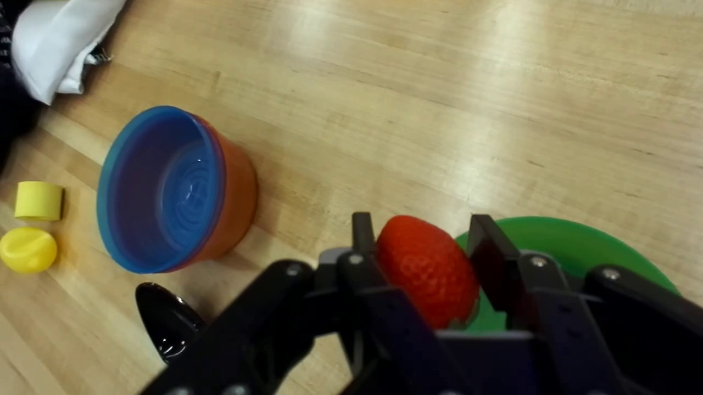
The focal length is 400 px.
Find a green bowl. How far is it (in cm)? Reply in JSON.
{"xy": [577, 235], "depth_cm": 18.2}
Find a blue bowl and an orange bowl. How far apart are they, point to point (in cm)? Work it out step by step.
Blue bowl: pixel (189, 198), depth ≈ 32.5 cm
Orange bowl: pixel (241, 202), depth ≈ 29.0 cm
Gap in the image plane ≈ 5.2 cm
Depth gap = 32.5 − 29.0 = 3.5 cm
Distance = √(gap in the image plane² + depth gap²) = √(5.2² + 3.5²) = 6.3 cm
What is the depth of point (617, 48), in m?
0.221
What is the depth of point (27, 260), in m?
0.393
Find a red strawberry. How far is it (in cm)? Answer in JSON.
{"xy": [428, 269], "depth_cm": 14.5}
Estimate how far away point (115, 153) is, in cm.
30.8
